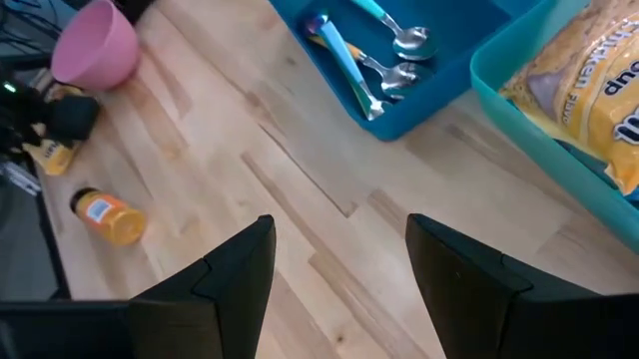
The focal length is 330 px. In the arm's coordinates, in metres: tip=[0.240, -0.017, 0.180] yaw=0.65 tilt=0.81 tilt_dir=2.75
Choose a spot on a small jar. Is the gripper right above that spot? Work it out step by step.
Small jar: at (118, 220)
Where the gripper would land: (438, 265)
Error right in the picture ≈ -0.359 m
Error up in the picture ≈ 0.057 m
Picture right, in the arm's axes = (cos(yaw), sin(yaw)) = (cos(0.65), sin(0.65)) = (0.796, 0.605)
Picture up, in the arm's axes = (-sin(yaw), cos(yaw)) = (-0.605, 0.796)
Move = error right · picture right + error up · picture up = -0.359 · (0.796, 0.605) + 0.057 · (-0.605, 0.796) = (-0.320, -0.172) m
Goal = tip + move = (0.240, -0.017) + (-0.320, -0.172) = (-0.080, -0.189) m
Length of the move = √((-0.320)² + (-0.172)²) = 0.363 m
Lined up (within 0.02 m)? 0.363 ≥ 0.02, so no
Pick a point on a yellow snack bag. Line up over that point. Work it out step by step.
Yellow snack bag: at (573, 89)
Where the gripper would land: (438, 265)
Error right in the picture ≈ 0.100 m
Error up in the picture ≈ 0.096 m
Picture right, in the arm's axes = (cos(yaw), sin(yaw)) = (cos(0.65), sin(0.65)) = (0.796, 0.605)
Picture up, in the arm's axes = (-sin(yaw), cos(yaw)) = (-0.605, 0.796)
Move = error right · picture right + error up · picture up = 0.100 · (0.796, 0.605) + 0.096 · (-0.605, 0.796) = (0.022, 0.137) m
Goal = tip + move = (0.240, -0.017) + (0.022, 0.137) = (0.262, 0.120) m
Length of the move = √(0.022² + 0.137²) = 0.139 m
Lined up before the move (within 0.02 m)? 0.139 ≥ 0.02, so no
